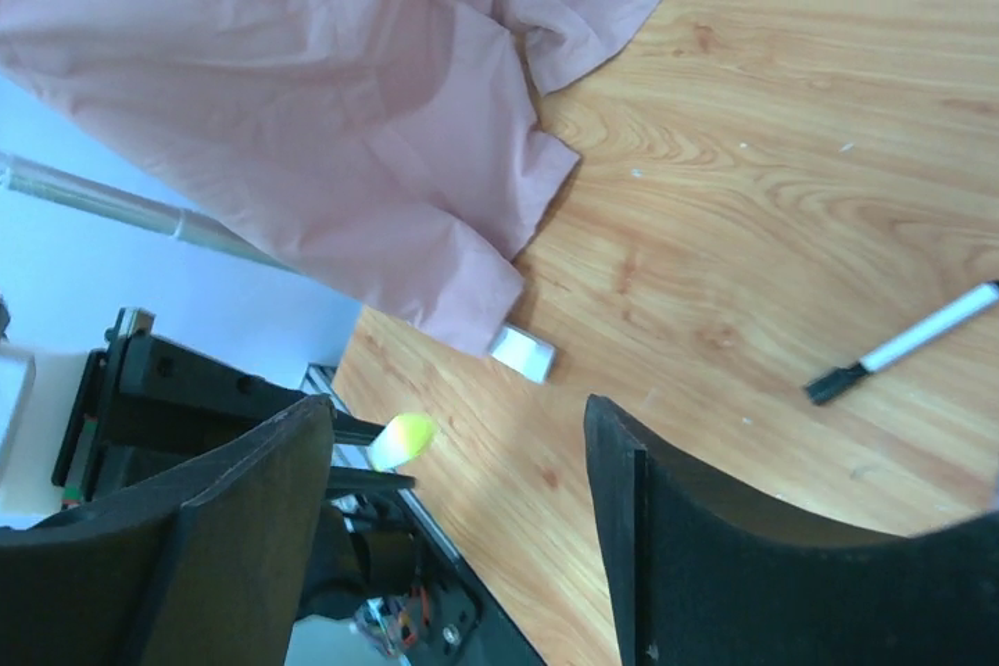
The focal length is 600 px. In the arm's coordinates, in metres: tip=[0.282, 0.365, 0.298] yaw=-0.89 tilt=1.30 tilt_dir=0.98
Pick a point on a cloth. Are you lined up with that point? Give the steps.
Cloth: pixel (329, 117)
Spot straight below the gripper: (822, 468)
Error right in the image ~ -0.264 m
Error up in the image ~ 0.277 m
Image right, in the arm's axes = (cos(yaw), sin(yaw)) = (cos(-0.89), sin(-0.89)) = (0.629, -0.777)
Image up, in the arm's axes = (-sin(yaw), cos(yaw)) = (0.777, 0.629)
Move = error right * image right + error up * image up = -0.264 * (0.629, -0.777) + 0.277 * (0.777, 0.629) = (0.049, 0.379) m
Goal = tip + move = (0.282, 0.365) + (0.049, 0.379) = (0.331, 0.744) m
Length of the move = sqrt(0.049**2 + 0.379**2) = 0.382 m
Lined up (within 0.02 m)? 0.382 >= 0.02, so no
